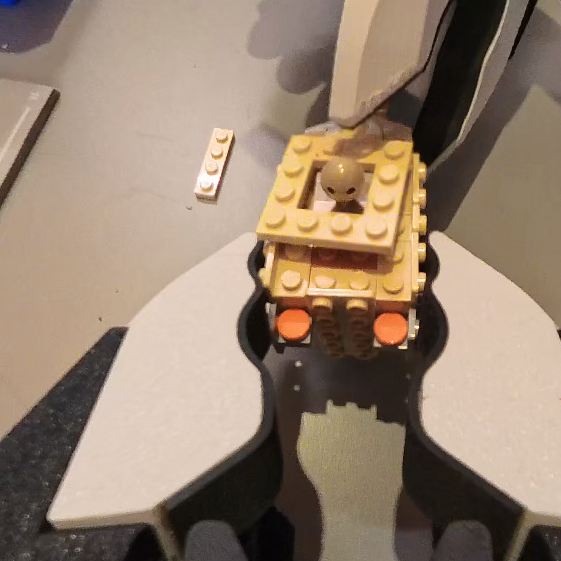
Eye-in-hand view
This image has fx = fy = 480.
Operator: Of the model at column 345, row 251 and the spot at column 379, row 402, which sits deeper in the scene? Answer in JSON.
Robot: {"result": "spot at column 379, row 402"}
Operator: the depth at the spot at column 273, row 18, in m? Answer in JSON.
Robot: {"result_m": 0.24}
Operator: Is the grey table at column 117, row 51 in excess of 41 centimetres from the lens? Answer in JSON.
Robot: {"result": false}
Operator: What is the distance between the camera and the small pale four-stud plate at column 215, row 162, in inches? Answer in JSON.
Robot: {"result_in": 8}
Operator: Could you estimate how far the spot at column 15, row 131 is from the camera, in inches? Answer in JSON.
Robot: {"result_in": 8}
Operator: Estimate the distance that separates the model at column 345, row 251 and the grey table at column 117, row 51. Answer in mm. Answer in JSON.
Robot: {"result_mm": 175}
